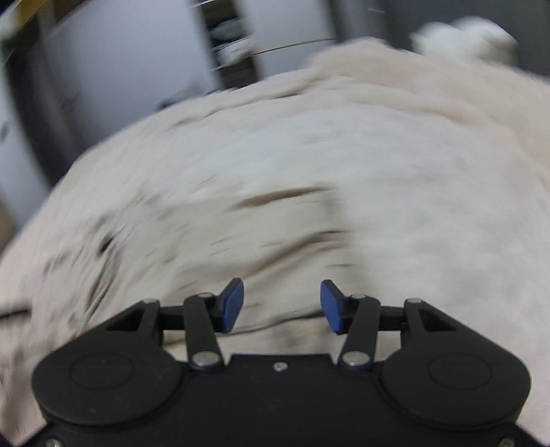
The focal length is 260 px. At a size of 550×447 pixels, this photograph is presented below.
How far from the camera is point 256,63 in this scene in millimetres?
1599

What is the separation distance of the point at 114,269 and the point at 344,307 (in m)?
0.312

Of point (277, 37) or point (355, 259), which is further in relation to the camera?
point (277, 37)

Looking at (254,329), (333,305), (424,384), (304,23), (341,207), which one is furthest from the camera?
(304,23)

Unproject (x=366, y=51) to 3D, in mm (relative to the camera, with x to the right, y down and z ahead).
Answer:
(312, -649, 731)

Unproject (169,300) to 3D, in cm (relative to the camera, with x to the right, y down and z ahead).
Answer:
(-11.0, 7.0, 22.6)

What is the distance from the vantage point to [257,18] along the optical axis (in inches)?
53.41

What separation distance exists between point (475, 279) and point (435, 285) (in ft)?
0.133

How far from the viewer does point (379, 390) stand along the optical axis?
4.4 centimetres

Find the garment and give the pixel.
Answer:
(144, 248)

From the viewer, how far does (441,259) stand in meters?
0.191

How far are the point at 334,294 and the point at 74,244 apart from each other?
485 mm

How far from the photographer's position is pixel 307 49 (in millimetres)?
1540

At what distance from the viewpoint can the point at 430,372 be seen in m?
0.045

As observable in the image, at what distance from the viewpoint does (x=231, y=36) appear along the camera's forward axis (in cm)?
152.3

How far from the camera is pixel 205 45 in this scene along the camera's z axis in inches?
64.01

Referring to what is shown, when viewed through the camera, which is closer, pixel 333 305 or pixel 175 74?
pixel 333 305

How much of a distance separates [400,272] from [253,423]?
188 millimetres
